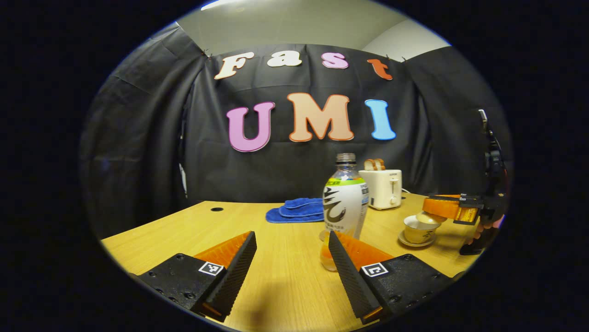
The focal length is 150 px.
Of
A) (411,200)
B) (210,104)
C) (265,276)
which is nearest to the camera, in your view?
(265,276)

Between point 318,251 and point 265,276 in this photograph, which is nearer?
point 265,276

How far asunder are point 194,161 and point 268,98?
1.611 ft

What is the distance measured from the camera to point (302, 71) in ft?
2.202

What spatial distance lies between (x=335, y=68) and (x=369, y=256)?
99.2 centimetres

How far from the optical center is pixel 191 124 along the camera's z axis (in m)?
0.552

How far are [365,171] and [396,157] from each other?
351mm

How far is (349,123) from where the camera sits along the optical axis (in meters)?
0.660

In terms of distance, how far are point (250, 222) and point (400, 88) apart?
4.107 ft

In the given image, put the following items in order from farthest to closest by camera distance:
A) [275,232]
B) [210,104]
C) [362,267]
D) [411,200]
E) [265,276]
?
[210,104]
[411,200]
[275,232]
[265,276]
[362,267]

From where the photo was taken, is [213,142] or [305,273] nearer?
[305,273]

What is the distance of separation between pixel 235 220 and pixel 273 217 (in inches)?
4.29

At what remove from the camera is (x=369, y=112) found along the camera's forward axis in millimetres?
676

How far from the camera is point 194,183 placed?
580 millimetres

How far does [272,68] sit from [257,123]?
443mm

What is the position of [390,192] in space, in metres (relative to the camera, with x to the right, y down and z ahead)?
(0.307, 0.085, 0.389)

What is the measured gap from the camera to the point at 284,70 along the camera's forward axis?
0.672 m

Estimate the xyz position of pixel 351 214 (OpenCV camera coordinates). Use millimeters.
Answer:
(63, 57, 145)

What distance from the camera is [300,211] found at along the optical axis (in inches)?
15.31

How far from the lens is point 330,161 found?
0.651m

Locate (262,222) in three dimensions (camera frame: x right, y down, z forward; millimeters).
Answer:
(-84, 164, 367)

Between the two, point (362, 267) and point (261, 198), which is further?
point (261, 198)

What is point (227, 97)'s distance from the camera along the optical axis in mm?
643
